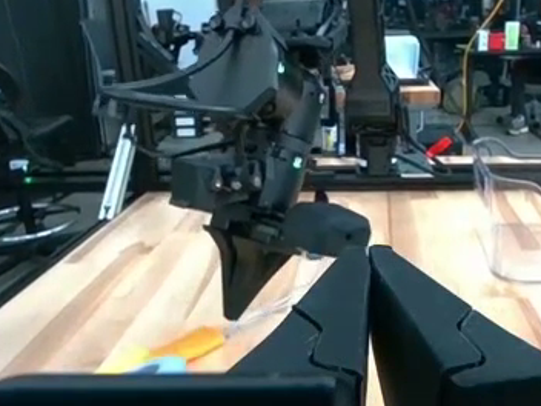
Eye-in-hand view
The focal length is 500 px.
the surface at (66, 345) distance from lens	44.2 centimetres
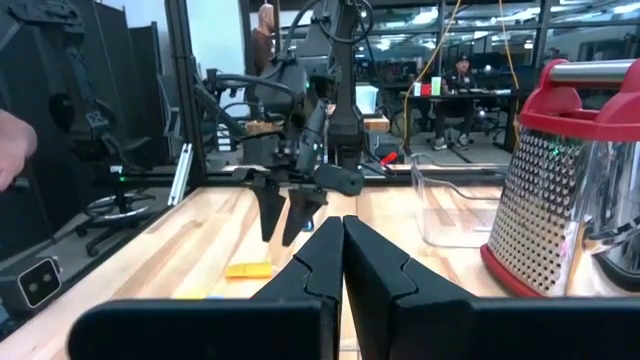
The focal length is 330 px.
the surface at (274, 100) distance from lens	38.2 centimetres
